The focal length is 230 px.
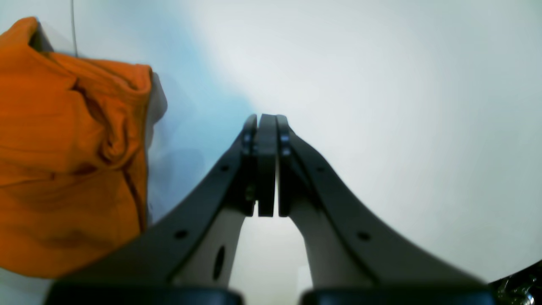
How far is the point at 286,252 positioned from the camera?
7.90 inches

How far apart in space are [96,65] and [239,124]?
103 millimetres

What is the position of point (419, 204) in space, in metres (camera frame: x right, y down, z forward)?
(0.140, 0.049, 0.219)

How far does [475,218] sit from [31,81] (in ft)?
1.276

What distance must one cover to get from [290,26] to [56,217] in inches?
8.84

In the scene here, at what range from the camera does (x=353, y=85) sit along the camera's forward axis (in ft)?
0.640

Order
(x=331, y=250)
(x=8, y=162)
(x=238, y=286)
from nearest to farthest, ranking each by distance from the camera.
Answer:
(x=331, y=250) < (x=8, y=162) < (x=238, y=286)

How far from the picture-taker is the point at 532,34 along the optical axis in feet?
0.730

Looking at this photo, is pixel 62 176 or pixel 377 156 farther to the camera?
pixel 377 156

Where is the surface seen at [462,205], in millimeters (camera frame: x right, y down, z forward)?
(188, 52, 227)

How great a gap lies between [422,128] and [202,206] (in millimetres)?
217

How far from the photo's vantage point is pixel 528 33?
0.221 meters

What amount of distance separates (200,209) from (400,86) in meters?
0.205

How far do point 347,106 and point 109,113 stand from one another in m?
0.180

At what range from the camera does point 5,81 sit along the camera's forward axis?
0.481 feet

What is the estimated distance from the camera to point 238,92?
18.0cm

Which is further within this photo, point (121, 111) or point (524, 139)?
point (524, 139)

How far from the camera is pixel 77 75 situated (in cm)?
15.0

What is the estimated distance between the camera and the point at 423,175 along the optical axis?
0.216 metres

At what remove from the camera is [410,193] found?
0.216 m

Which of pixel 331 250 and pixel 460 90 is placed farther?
pixel 460 90

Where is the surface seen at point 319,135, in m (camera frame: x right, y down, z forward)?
(0.040, -0.015, 0.195)

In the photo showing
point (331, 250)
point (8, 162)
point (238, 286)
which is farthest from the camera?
point (238, 286)
